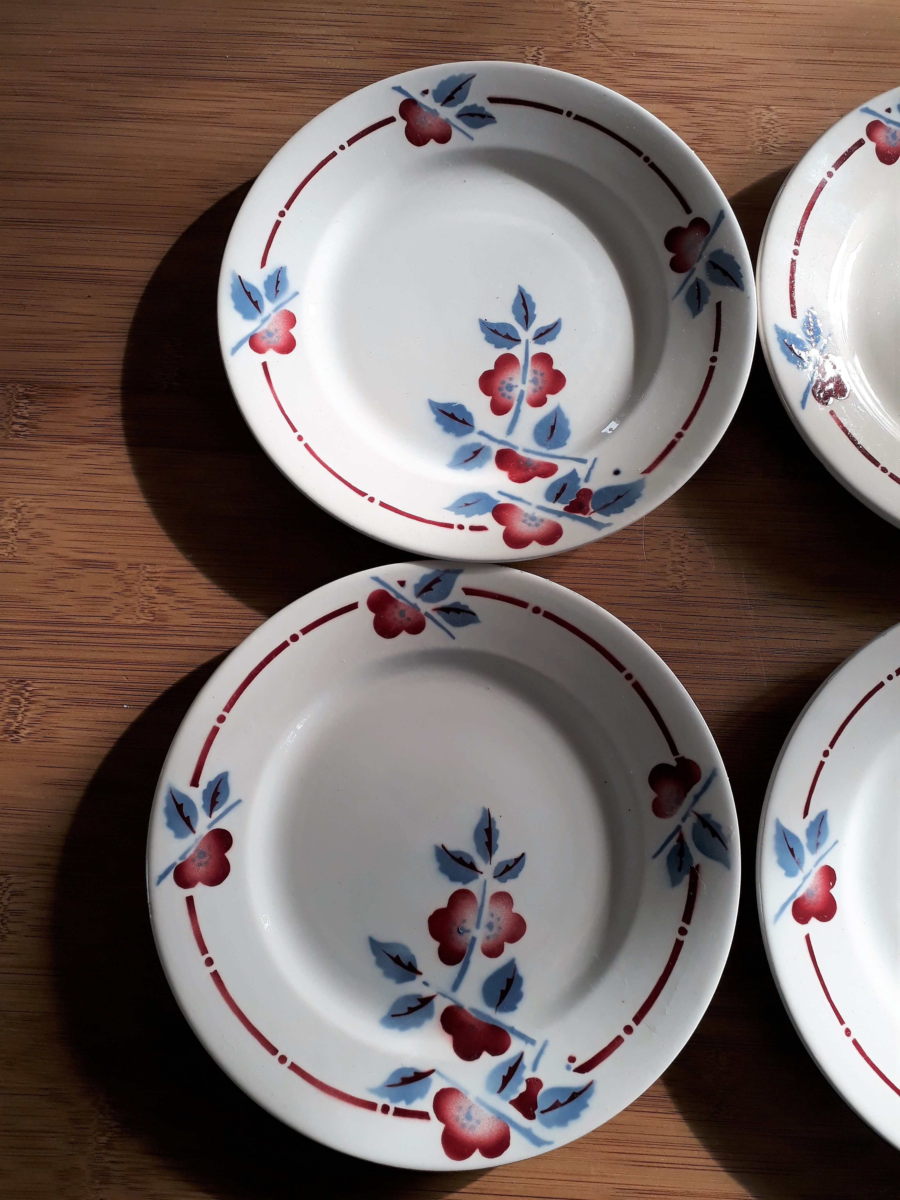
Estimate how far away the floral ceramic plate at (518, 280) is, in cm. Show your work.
Endpoints: (216, 311), (755, 311)
Physical size ≈ 20.5 cm
Size in pixels = 755 − 216 = 539 px
Focal length ≈ 940 px
Distance = focal length × physical size ÷ size in pixels = 940 × 20.5 ÷ 539 = 35.8 cm
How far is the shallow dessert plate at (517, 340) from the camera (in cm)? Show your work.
Endpoints: (217, 310), (754, 310)
Physical size ≈ 20.4 cm
Size in pixels = 754 − 217 = 537 px
Distance = focal length × physical size ÷ size in pixels = 940 × 20.4 ÷ 537 = 35.7 cm
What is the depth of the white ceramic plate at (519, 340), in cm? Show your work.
Endpoints: (217, 310), (754, 310)
Physical size ≈ 20.4 cm
Size in pixels = 754 − 217 = 537 px
Distance = focal length × physical size ÷ size in pixels = 940 × 20.4 ÷ 537 = 35.7 cm
